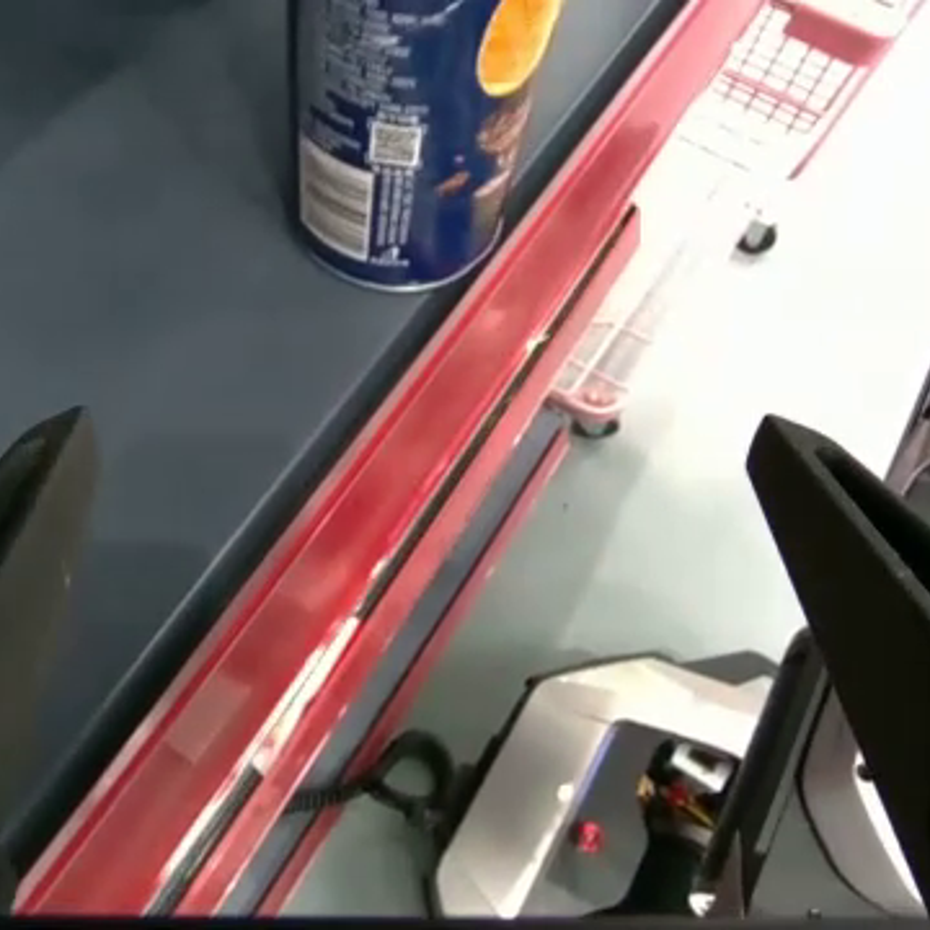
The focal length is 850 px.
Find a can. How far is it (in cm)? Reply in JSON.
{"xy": [414, 68], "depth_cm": 19.2}
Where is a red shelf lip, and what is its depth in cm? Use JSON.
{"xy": [117, 851], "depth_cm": 19.7}
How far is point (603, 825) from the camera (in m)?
0.903
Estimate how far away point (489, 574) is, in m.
1.205
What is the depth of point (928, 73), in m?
1.710
